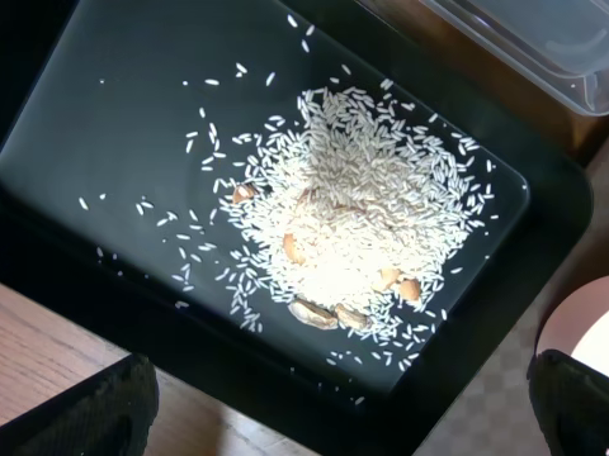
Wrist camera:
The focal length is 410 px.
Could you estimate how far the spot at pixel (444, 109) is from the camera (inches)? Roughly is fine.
8

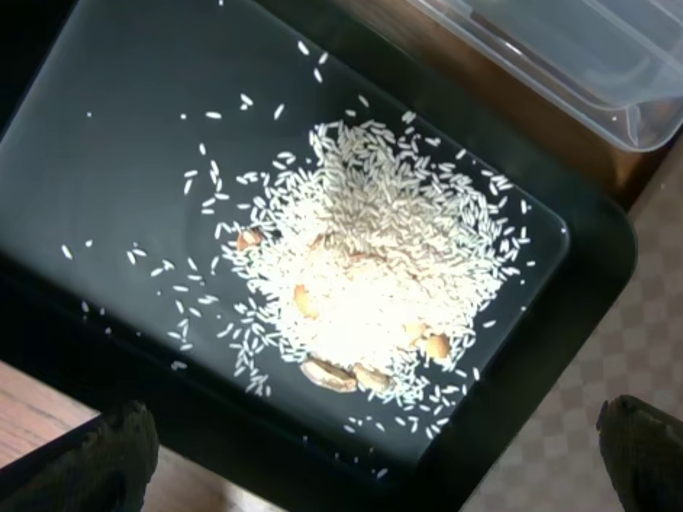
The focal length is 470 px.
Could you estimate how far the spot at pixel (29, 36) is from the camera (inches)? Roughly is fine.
8

